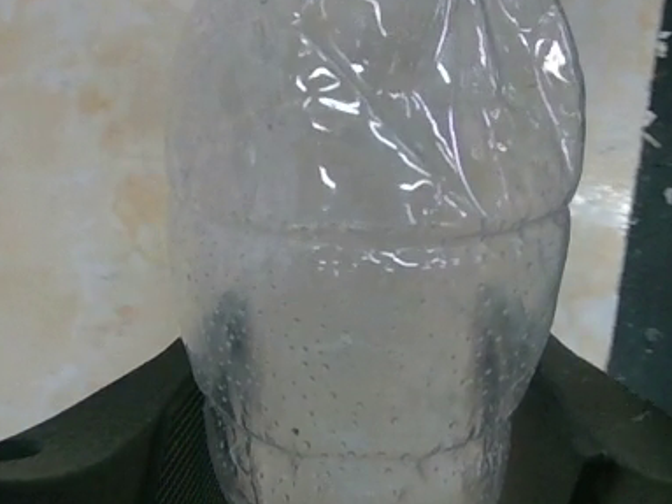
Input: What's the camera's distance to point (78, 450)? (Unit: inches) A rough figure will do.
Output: Maybe 3in.
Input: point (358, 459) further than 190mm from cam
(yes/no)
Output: no
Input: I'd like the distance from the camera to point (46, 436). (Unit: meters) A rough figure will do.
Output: It's about 0.08m away.
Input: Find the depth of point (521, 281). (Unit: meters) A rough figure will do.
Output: 0.08m.
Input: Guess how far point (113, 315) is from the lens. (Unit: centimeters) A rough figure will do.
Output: The camera is 28cm from point (113, 315).
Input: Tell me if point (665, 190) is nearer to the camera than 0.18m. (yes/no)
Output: no
